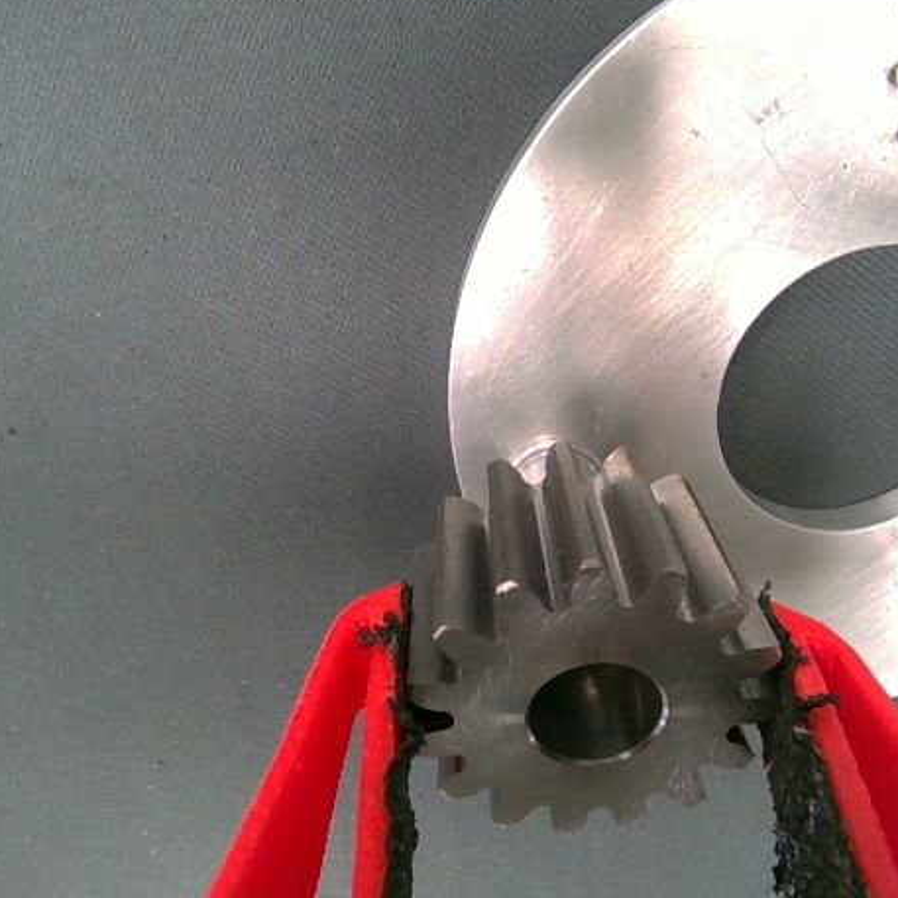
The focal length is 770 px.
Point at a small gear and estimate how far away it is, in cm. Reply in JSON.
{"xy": [592, 643], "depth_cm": 7.9}
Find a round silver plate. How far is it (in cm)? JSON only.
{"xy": [726, 156], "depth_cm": 10.6}
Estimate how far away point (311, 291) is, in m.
0.123
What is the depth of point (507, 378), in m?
0.120
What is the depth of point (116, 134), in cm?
11.1
